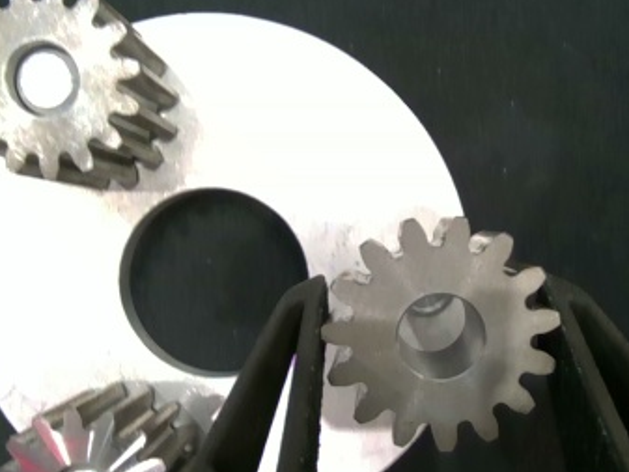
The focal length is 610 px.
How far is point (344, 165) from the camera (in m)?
0.16
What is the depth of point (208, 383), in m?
0.17
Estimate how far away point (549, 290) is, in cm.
11.2
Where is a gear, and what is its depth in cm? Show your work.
Pixel: (433, 301)
Edges: (429, 426), (454, 218)
Size in the image = sqrt((454 - 429)^2 + (426 - 218)^2) = 209 px
True size: about 3.5 cm
Distance from the camera = focal length * true size / size in the image = 610 * 3.5 / 209 = 10.2 cm
